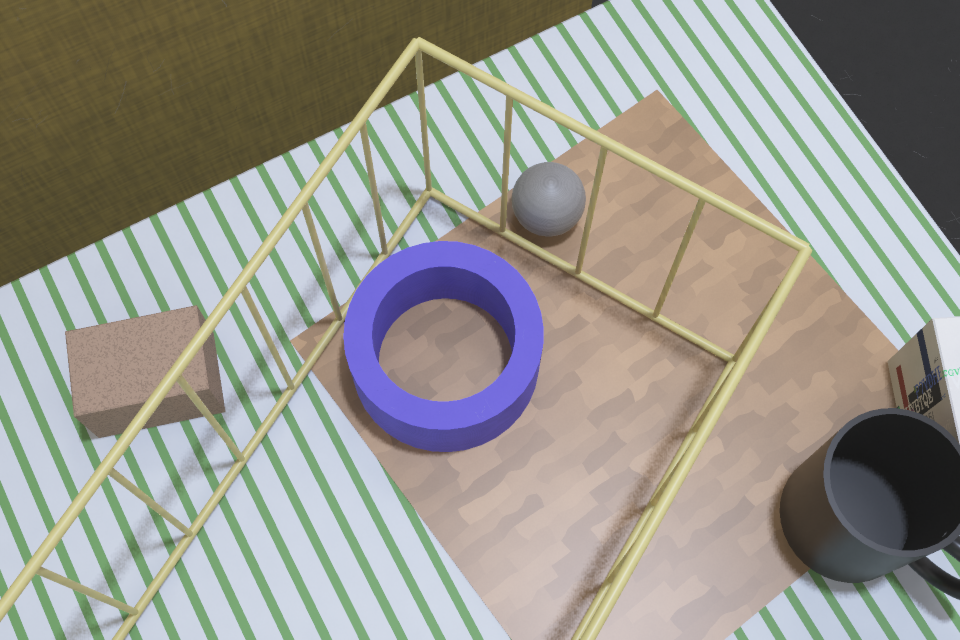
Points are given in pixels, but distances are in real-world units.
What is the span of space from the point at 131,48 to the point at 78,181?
0.477 ft

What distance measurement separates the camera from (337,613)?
62.9 centimetres

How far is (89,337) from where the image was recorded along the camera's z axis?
2.078 ft

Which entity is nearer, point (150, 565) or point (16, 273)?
point (150, 565)

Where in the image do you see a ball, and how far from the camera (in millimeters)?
[548, 199], 667 millimeters

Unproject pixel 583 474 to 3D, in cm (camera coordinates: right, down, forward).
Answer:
(5.7, 8.5, 65.5)

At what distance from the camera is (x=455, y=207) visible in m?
0.704

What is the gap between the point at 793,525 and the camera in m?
0.624

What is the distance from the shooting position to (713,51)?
0.749m

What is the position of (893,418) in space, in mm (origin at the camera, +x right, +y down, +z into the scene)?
(202, 48, 584)

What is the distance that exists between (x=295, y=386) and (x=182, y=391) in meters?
0.067

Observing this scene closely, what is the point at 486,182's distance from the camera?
0.717 m

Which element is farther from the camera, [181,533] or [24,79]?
[24,79]

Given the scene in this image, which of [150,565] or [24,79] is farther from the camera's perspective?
[24,79]

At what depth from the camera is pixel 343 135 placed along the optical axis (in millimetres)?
543

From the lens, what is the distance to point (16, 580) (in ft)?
1.554

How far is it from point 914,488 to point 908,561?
71mm

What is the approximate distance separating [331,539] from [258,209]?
20.3 centimetres
